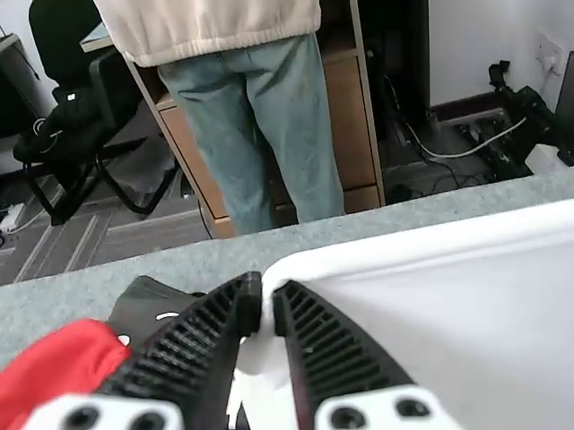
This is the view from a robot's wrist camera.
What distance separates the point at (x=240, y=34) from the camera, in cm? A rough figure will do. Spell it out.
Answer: Seventy-two centimetres.
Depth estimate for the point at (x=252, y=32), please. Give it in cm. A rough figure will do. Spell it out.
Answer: Seventy-two centimetres.
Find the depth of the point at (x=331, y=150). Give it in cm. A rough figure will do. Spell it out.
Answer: Eighty-nine centimetres.
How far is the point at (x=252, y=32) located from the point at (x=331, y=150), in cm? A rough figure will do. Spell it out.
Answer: Thirty centimetres.
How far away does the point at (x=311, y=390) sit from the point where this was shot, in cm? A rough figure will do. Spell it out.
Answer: Eight centimetres.
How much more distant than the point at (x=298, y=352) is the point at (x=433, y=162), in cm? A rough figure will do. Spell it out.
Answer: One hundred thirty-six centimetres.
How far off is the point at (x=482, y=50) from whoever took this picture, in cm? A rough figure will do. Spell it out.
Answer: One hundred forty-three centimetres.
